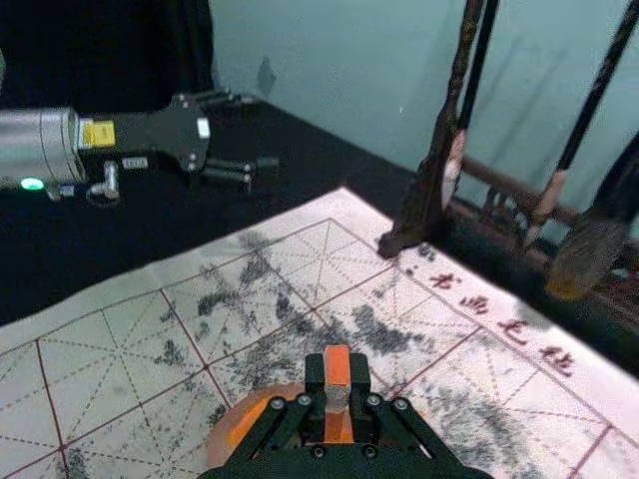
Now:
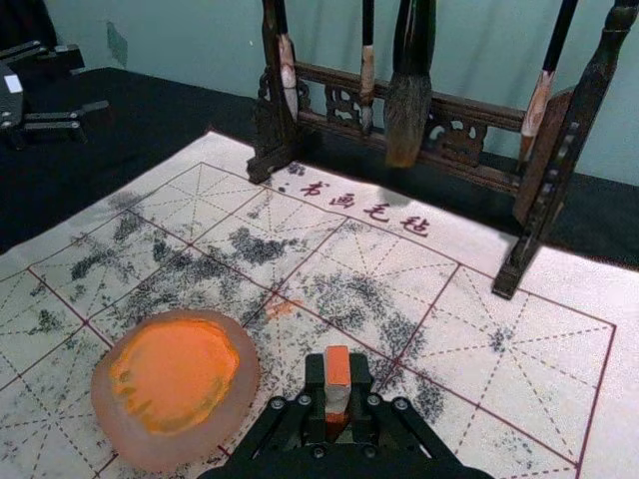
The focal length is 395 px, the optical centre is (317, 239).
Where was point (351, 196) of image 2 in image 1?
[485, 301]
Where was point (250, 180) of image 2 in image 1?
[378, 252]
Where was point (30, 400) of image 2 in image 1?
[147, 436]
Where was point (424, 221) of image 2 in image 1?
[567, 356]
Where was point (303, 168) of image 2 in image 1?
[433, 253]
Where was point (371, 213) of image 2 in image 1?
[507, 328]
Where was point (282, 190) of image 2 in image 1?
[410, 272]
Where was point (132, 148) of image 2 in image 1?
[266, 185]
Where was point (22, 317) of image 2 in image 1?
[150, 342]
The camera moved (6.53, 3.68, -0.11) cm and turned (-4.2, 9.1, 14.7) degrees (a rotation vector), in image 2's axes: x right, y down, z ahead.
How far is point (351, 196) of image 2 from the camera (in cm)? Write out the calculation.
Match in image 1: (485, 301)
Lens distortion: small
With the camera's turn undone = (485, 301) rotated by (4.2, -9.1, -14.7) degrees = (421, 235)
Disparity in x = 421 − 351 = 70 px
Pixels from centre = 421 − 317 = 104 px
Depth = (focal length × move right − pixels from centre × move ahead) ÷ disparity = (395 × 6.53 − 104 × (-0.11)) ÷ 70 = (2579.35 − (-11.44)) ÷ 70 = 2590.79 ÷ 70 = 37.0 cm
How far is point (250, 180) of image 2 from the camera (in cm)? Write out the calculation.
Match in image 1: (378, 252)
Lens distortion: small
With the camera's turn undone = (378, 252) rotated by (4.2, -9.1, -14.7) degrees = (313, 216)
Disparity in x = 313 − 250 = 63 px
Pixels from centre = 313 − 317 = -4 px
Depth = (focal length × move right − pixels from centre × move ahead) ÷ disparity = (395 × 6.53 − (-4) × (-0.11)) ÷ 63 = (2579.35 − 0.44) ÷ 63 = 2578.91 ÷ 63 = 40.9 cm
